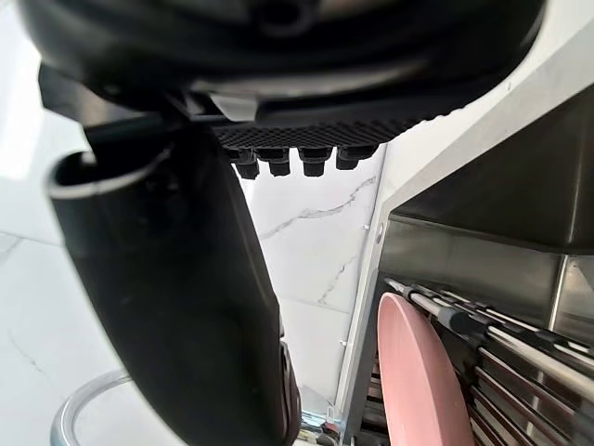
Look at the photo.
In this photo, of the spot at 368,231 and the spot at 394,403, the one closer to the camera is the spot at 394,403.
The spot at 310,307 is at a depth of 50.8 cm.
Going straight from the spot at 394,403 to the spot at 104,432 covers 50.9 cm.
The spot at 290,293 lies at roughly 51.4 cm from the camera.
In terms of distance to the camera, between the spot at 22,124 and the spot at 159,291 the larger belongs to the spot at 22,124.
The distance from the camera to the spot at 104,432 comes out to 48.1 cm.
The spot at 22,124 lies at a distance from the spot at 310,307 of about 62.8 cm.
